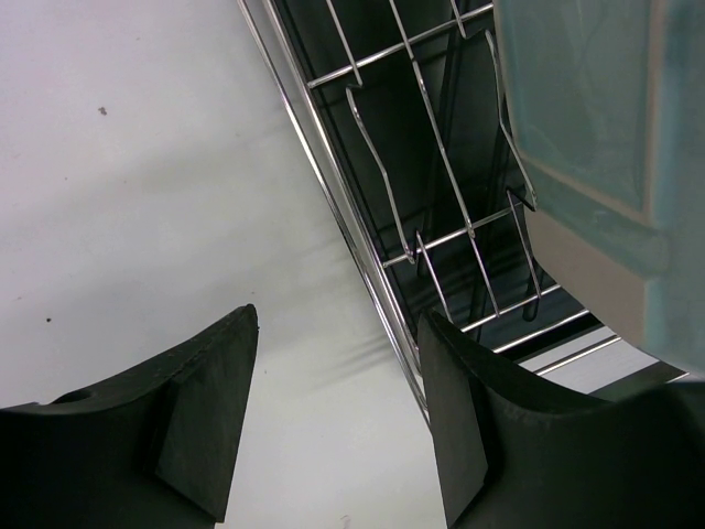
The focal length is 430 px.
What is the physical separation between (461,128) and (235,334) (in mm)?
212

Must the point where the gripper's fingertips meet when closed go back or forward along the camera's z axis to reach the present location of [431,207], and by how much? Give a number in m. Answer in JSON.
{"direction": "forward", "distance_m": 0.135}

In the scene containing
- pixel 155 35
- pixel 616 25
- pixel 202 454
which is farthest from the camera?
pixel 155 35

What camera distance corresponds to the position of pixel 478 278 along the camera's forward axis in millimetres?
299

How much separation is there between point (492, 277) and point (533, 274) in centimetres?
2.7

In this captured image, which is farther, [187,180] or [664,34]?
[187,180]

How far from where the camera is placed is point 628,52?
4.60 inches

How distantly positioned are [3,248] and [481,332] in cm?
32.7

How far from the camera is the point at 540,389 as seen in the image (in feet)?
0.257

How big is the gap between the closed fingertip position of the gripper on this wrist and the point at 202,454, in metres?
0.064

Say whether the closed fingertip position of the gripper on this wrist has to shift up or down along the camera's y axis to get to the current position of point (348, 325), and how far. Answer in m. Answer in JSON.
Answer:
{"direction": "down", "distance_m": 0.027}

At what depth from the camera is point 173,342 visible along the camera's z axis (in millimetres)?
313

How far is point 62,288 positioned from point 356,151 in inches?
8.67

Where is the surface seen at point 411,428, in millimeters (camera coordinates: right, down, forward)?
(46, 136, 359)

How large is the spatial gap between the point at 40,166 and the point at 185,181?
8.9 centimetres

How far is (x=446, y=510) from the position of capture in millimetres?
109

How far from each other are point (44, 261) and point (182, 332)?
0.100 m

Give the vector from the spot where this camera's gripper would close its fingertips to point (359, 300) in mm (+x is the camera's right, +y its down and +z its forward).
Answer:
(9, 8, 173)

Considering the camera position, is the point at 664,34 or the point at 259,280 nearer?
the point at 664,34

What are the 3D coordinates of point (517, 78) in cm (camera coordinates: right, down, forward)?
(6.5, -7.5, 17.2)

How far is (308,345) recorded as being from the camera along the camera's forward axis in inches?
12.86

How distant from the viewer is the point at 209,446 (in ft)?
0.333

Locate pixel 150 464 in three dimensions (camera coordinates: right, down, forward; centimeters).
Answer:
(-3.5, 3.4, 7.3)

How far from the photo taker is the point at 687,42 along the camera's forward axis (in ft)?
0.350

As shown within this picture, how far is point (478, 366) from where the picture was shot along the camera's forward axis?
9.2 centimetres

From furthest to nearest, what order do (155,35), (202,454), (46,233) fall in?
(46,233)
(155,35)
(202,454)
